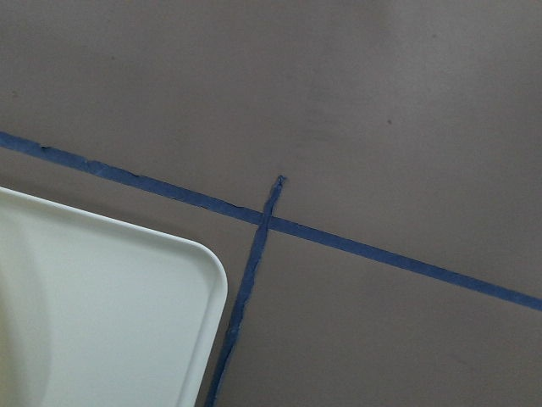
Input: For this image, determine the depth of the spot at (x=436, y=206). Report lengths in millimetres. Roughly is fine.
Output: 331 mm
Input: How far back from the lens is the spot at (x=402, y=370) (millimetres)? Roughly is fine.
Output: 311 mm
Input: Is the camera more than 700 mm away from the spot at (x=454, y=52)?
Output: no
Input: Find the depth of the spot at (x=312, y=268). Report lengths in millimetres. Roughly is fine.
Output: 304 mm
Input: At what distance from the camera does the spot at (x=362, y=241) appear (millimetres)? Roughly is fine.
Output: 314 mm
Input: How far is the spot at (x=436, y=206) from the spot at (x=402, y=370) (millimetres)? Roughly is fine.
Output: 135 mm
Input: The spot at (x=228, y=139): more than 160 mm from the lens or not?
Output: yes
